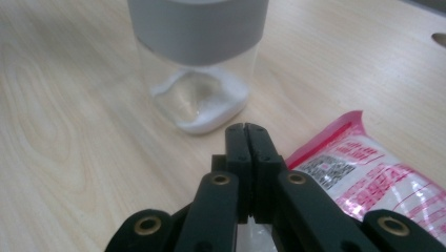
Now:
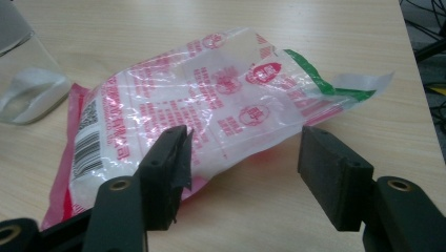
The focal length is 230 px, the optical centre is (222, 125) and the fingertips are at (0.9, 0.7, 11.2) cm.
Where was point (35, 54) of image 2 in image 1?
[245, 62]
